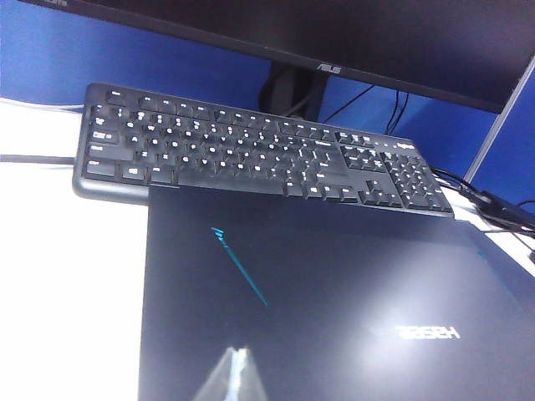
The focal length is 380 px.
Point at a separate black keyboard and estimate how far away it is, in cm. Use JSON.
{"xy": [144, 138], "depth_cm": 37.0}
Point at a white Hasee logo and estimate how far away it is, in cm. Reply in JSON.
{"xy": [407, 332], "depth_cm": 24.7}
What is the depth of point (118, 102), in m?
0.388
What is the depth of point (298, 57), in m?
0.421
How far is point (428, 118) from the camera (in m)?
0.721
